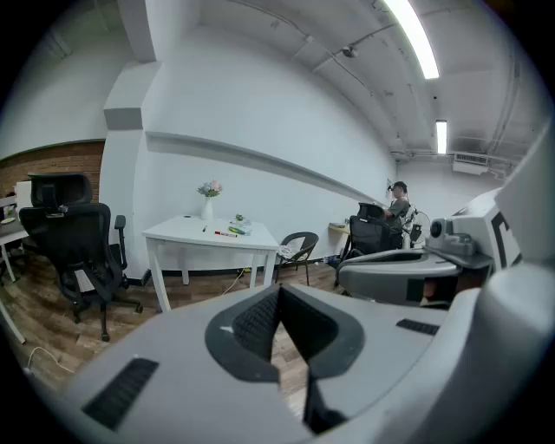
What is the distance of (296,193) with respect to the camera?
68.59 inches

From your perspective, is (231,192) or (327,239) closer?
(231,192)

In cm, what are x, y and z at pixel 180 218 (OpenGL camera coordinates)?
(-76.0, 3.0, -88.1)

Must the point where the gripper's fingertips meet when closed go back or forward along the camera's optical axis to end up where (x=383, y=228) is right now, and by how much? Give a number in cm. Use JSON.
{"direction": "forward", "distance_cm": 90.9}

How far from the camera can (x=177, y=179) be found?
3.336 ft

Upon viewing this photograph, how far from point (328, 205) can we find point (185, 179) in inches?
80.24

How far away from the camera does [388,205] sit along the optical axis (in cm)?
345.5

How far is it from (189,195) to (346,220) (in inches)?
103.08

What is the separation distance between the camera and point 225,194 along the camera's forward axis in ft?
4.238

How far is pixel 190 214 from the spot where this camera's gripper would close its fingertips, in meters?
1.372

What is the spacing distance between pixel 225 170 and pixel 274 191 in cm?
61.9

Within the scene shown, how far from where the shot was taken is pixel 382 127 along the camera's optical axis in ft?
7.048

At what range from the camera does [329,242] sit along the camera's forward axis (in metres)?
2.400

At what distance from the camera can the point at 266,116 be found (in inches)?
45.52

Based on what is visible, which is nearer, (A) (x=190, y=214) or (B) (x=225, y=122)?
(B) (x=225, y=122)

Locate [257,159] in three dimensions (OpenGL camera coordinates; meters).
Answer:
(-0.239, 0.701, -1.368)

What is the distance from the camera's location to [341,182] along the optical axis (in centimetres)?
196.1

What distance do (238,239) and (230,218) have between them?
72.0cm

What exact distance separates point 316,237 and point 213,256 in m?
1.195

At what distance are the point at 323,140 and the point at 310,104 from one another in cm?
52.0

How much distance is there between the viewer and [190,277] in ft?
4.021

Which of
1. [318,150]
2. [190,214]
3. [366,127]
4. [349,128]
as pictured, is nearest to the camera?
[190,214]

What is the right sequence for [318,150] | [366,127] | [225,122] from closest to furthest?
[225,122] → [318,150] → [366,127]

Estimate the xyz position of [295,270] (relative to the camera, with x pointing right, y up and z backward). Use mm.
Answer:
(247, -704, -1871)

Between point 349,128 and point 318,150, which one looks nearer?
point 318,150

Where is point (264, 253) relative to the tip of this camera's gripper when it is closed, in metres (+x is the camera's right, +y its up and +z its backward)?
(-0.089, -0.131, -0.656)

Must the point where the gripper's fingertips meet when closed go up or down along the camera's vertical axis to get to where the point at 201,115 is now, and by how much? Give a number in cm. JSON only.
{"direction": "up", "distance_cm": 99.9}
